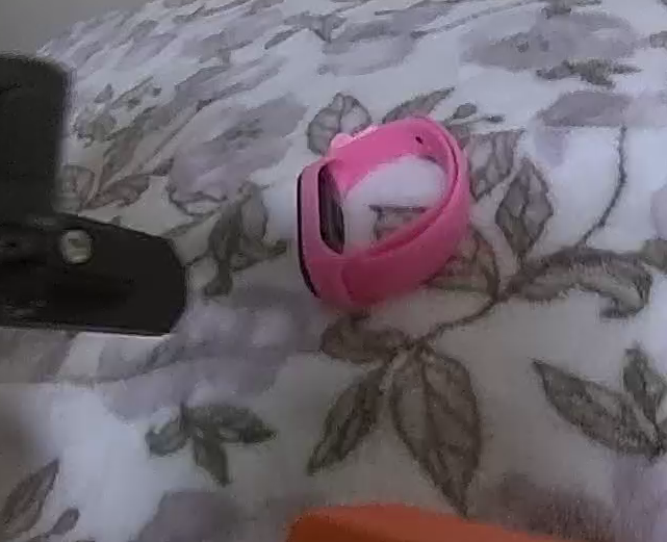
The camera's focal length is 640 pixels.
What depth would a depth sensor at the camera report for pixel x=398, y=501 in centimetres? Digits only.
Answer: 12.9
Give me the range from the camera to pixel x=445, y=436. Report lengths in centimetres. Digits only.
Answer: 13.6
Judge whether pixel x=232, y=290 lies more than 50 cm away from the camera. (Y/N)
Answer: N
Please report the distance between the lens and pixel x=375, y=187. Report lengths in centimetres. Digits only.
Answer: 20.6
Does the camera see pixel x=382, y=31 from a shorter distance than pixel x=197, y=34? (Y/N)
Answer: Y
